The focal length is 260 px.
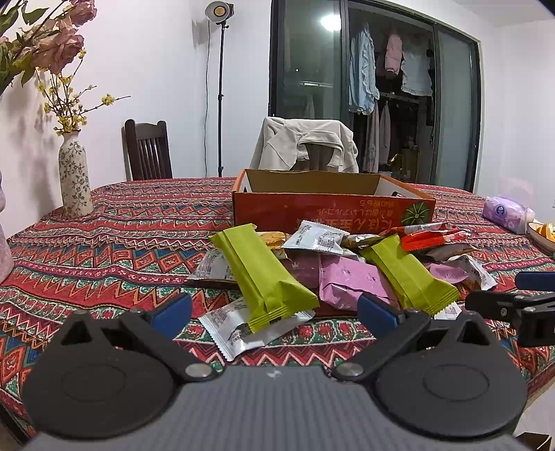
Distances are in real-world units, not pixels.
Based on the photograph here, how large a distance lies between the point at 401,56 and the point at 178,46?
7.885 ft

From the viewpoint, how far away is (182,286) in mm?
260

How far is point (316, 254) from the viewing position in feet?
0.893

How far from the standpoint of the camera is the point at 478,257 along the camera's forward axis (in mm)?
327

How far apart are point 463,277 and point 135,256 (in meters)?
0.408

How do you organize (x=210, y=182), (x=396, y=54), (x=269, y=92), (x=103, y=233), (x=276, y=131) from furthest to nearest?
(x=396, y=54), (x=269, y=92), (x=276, y=131), (x=210, y=182), (x=103, y=233)

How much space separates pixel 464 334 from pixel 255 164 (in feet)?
4.517

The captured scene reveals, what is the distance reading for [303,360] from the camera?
17.6 cm

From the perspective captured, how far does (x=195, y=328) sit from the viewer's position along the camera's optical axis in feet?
0.662

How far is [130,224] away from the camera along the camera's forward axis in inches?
16.72

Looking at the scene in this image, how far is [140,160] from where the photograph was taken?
35.70 inches

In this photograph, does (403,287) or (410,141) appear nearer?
(403,287)

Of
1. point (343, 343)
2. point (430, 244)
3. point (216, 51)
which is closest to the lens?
point (343, 343)

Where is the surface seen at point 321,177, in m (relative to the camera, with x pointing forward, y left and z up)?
(0.575, -0.105, 0.121)

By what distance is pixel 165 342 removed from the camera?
7.0 centimetres

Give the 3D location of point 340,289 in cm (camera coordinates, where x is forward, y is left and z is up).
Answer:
(21.9, -5.7, -5.2)

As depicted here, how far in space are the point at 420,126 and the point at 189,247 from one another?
4286 mm

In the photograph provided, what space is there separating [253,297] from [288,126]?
1.257 meters

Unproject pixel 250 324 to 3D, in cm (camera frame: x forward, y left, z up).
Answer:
(18.4, 1.8, -7.0)

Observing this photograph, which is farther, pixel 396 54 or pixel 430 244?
pixel 396 54

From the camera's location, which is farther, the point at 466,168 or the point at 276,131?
the point at 466,168

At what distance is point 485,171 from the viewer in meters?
2.084

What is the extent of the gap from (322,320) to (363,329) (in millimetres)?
38
